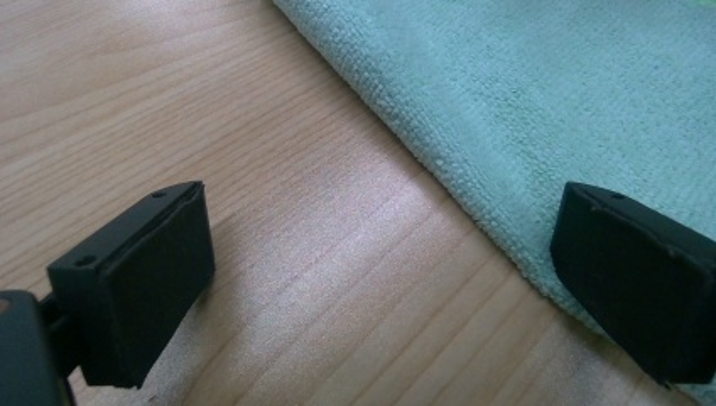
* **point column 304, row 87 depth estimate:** 0.12 meters
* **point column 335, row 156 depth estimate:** 0.11 meters
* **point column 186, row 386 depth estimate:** 0.09 meters
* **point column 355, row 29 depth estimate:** 0.10 meters
